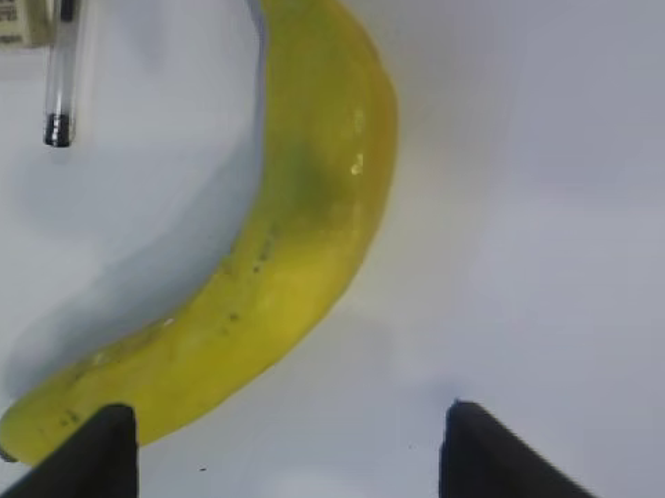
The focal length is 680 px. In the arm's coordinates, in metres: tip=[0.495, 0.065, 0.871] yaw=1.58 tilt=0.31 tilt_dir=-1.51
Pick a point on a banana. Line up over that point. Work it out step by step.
Banana: at (289, 228)
Going straight down, the gripper lands at: (385, 266)
Gap right in the picture ≈ -0.019 m
Gap up in the picture ≈ 0.022 m
Picture right, in the arm's axes = (cos(yaw), sin(yaw)) = (cos(1.58), sin(1.58)) = (-0.009, 1.000)
Picture up, in the arm's axes = (-sin(yaw), cos(yaw)) = (-1.000, -0.009)
Move = gap right × picture right + gap up × picture up = -0.019 × (-0.009, 1.000) + 0.022 × (-1.000, -0.009) = (-0.022, -0.019) m
New position = tip + move = (0.495, 0.065) + (-0.022, -0.019) = (0.473, 0.046) m
Distance to move = √((-0.022)² + (-0.019)²) = 0.029 m
Lined up already (within 0.02 m)? 0.029 ≥ 0.02, so no
